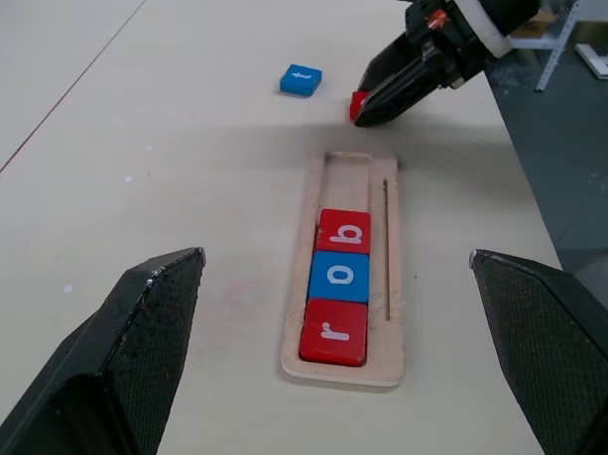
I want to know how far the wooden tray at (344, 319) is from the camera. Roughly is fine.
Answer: 19 centimeters
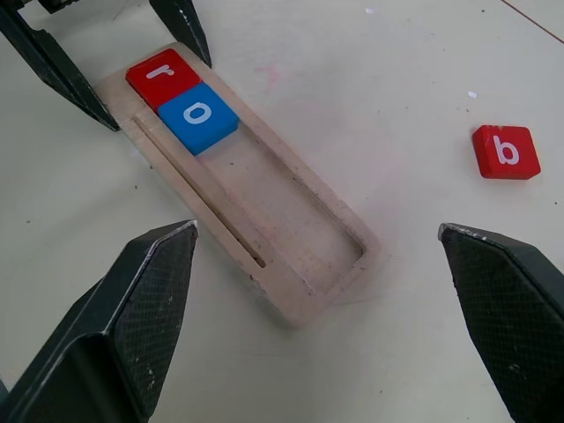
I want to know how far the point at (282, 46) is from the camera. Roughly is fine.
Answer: 22 centimeters
